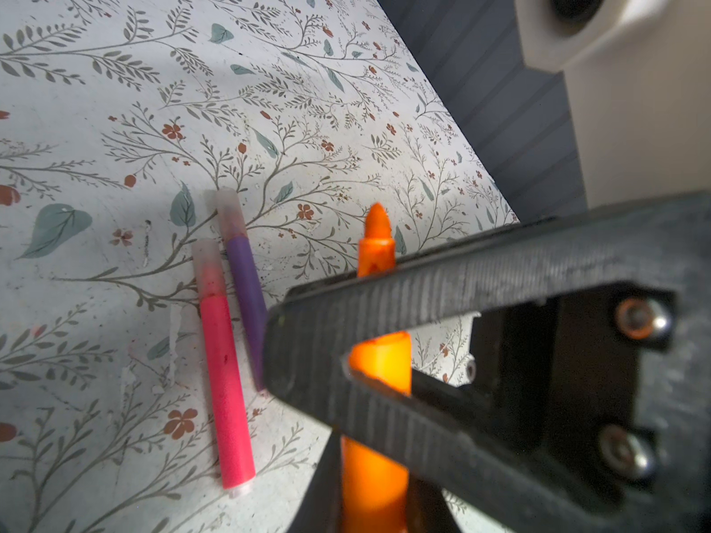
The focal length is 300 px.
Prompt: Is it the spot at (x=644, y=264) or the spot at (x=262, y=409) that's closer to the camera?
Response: the spot at (x=644, y=264)

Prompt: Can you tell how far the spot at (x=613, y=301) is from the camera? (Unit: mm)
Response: 50 mm

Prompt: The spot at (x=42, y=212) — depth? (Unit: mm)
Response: 163 mm

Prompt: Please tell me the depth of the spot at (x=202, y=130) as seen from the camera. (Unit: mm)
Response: 235 mm

